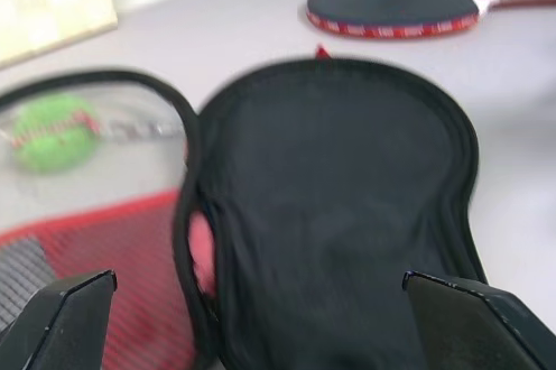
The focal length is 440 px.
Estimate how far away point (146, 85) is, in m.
0.298
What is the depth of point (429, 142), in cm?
23.7
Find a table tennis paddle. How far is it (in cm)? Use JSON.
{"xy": [368, 7], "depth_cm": 38.0}
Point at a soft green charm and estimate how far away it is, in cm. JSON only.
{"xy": [57, 136], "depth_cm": 27.1}
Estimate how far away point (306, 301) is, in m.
0.182
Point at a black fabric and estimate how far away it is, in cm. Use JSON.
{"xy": [335, 173], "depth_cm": 22.9}
